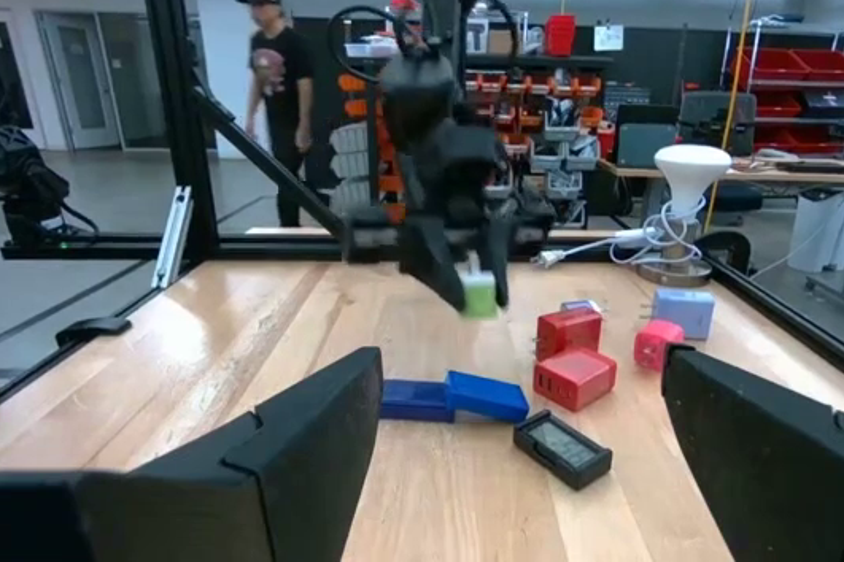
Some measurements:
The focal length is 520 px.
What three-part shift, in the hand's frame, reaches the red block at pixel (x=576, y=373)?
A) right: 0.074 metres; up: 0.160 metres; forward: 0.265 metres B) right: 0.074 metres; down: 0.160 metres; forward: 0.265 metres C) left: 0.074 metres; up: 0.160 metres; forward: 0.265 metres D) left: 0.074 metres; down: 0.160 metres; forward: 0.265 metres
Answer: B) right: 0.074 metres; down: 0.160 metres; forward: 0.265 metres
